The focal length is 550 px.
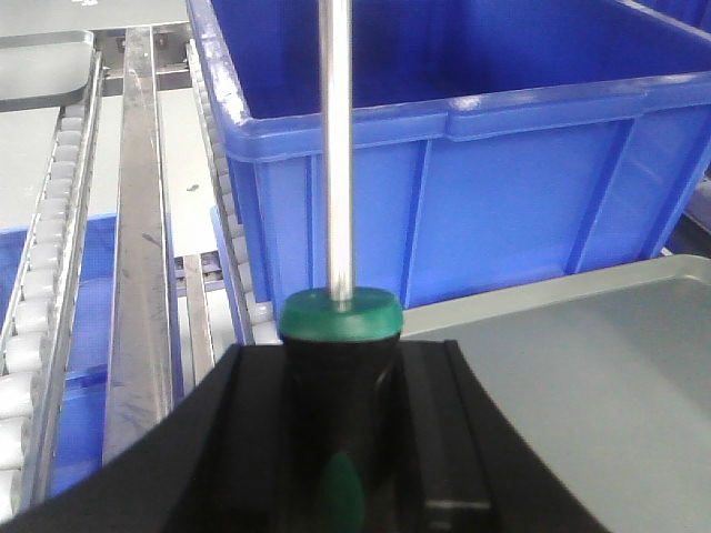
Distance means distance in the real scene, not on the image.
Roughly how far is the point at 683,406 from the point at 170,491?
0.36m

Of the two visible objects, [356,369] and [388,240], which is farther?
[388,240]

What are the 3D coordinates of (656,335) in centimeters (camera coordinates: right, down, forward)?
(21.8, 6.5, 38.3)

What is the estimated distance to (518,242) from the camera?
38.4 cm

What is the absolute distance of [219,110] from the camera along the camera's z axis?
0.991 feet

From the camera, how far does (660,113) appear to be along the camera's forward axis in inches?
13.39

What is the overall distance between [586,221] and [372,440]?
13.35 inches

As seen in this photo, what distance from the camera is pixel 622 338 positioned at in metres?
0.38

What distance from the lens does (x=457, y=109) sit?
11.60 inches

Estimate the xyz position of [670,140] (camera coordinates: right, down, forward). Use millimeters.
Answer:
(214, -67, 359)

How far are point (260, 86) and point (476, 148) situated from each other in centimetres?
45.8

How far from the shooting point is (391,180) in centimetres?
31.8

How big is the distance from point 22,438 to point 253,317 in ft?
0.53

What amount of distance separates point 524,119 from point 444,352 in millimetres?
231

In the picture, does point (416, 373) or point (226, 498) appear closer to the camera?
point (226, 498)

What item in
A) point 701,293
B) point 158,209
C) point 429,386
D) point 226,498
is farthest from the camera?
point 158,209

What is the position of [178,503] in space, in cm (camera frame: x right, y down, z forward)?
(-1.9, 3.1, 6.5)

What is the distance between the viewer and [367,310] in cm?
10.0

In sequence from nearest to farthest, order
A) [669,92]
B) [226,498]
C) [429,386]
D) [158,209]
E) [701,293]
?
[226,498]
[429,386]
[669,92]
[701,293]
[158,209]

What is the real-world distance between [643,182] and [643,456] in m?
0.18

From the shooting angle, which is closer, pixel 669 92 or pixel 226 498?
pixel 226 498

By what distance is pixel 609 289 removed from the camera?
0.42 meters

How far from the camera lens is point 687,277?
43.2 cm
